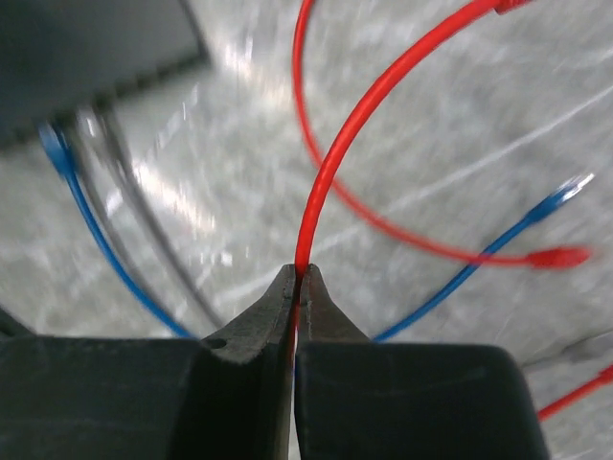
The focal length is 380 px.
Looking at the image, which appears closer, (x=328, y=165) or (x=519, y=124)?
(x=328, y=165)

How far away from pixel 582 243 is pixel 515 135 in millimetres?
91

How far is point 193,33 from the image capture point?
0.730ft

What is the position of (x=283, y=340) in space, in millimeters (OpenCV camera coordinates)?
(-7, 24, 80)

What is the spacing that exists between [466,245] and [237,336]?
0.222m

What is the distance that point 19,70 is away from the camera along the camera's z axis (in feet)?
0.742

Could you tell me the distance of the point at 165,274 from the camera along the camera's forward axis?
0.268 m

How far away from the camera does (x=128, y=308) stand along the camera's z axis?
0.271m

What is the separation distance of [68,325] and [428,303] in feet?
0.857

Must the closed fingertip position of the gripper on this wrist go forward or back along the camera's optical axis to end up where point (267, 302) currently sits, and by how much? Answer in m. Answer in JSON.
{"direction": "back", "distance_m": 0.046}

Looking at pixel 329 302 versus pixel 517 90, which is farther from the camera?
pixel 517 90

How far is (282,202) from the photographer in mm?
261

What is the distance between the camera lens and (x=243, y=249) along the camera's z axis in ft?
0.869

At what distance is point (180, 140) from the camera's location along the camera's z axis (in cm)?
25.6

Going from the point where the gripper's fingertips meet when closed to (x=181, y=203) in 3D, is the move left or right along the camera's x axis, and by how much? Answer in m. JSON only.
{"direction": "left", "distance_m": 0.086}

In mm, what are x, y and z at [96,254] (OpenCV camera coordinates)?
(-155, 19, 266)

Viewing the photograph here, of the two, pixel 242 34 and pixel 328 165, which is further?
pixel 242 34

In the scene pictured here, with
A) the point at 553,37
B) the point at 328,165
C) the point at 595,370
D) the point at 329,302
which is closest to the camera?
the point at 329,302

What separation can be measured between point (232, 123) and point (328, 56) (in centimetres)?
7.8

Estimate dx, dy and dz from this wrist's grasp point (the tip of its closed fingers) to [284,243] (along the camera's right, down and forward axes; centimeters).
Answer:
(-1.5, -0.7, 11.5)

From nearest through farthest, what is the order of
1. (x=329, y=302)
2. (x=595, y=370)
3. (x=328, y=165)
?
1. (x=329, y=302)
2. (x=328, y=165)
3. (x=595, y=370)

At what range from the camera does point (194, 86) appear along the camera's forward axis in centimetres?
25.1

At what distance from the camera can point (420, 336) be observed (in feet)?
0.892

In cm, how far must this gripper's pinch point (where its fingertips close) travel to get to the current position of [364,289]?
12.8

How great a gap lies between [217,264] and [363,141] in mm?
132

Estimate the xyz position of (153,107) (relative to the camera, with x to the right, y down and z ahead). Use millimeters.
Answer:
(-108, -81, 253)

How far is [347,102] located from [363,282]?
0.124 m
